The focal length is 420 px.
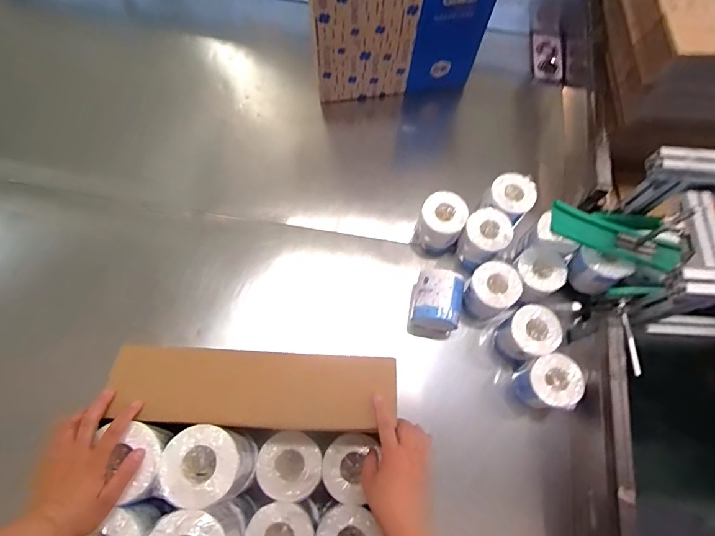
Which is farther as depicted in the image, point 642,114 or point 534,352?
point 642,114

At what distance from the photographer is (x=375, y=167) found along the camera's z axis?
4.555ft

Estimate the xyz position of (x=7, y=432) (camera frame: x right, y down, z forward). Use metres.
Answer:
(-1.094, 0.514, 1.327)

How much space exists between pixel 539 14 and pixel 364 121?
65.0 cm

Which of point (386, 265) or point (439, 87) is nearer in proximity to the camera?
point (386, 265)

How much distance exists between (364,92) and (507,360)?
0.77 metres

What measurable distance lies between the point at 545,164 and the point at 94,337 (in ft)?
5.05

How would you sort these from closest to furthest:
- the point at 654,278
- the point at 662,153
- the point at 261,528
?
1. the point at 261,528
2. the point at 662,153
3. the point at 654,278

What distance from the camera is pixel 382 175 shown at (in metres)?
1.44

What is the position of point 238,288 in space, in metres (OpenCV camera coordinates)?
(-0.277, 0.048, 0.982)

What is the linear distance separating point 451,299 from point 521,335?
15.0 centimetres

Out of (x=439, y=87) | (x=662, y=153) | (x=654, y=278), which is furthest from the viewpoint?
(x=439, y=87)

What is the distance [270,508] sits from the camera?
0.62m

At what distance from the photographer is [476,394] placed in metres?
0.94

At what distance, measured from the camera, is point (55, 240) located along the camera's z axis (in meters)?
1.21

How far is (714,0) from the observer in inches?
32.97

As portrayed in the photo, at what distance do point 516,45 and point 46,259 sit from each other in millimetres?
1597

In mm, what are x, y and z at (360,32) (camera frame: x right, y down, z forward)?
(8, -529, 953)

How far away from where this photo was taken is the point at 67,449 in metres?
0.52

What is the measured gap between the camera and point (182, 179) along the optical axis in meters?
1.26

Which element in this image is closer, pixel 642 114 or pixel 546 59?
pixel 642 114

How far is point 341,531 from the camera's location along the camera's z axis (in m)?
0.61

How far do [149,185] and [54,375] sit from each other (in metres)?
0.72
